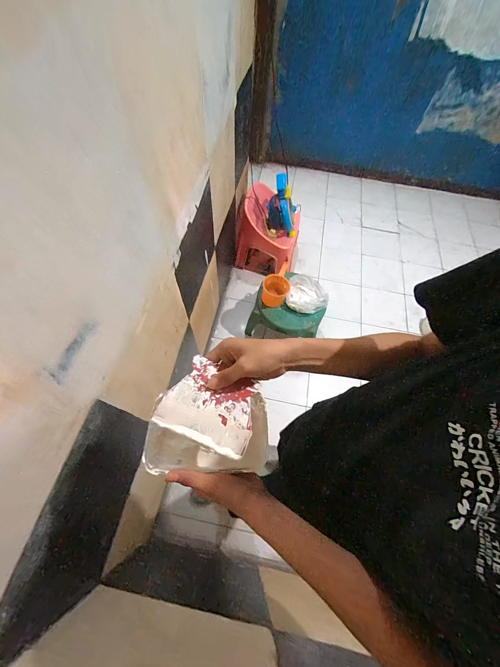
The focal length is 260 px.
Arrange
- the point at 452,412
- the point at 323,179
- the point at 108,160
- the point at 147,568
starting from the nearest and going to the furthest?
1. the point at 452,412
2. the point at 108,160
3. the point at 147,568
4. the point at 323,179

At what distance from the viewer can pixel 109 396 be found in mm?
538

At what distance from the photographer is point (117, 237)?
0.475 m

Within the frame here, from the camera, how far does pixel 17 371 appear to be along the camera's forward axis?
1.045ft

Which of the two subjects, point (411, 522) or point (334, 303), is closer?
point (411, 522)

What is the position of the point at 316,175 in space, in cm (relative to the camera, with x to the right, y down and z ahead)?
(55.4, -131.9, 216.7)

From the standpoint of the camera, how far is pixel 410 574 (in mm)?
290

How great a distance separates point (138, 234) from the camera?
0.529m

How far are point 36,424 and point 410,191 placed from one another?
2.742 meters

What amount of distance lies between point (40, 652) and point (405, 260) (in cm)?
229.6

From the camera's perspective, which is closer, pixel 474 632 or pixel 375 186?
pixel 474 632

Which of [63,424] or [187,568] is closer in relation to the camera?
[63,424]

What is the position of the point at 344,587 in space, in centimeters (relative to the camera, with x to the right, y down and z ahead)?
(10.6, 28.5, 29.1)

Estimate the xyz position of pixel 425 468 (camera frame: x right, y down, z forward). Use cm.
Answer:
(23.1, 17.9, 34.2)

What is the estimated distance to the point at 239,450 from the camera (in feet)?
1.086

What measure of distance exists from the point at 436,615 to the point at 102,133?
0.728 m

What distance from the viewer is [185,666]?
480 mm

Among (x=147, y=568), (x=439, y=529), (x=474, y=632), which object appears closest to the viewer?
(x=474, y=632)

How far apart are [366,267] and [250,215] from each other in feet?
3.316

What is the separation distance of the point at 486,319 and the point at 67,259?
0.565 metres

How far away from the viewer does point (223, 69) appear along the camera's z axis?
2.430ft

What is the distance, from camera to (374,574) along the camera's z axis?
0.974 ft

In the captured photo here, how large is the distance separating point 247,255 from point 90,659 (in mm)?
1550
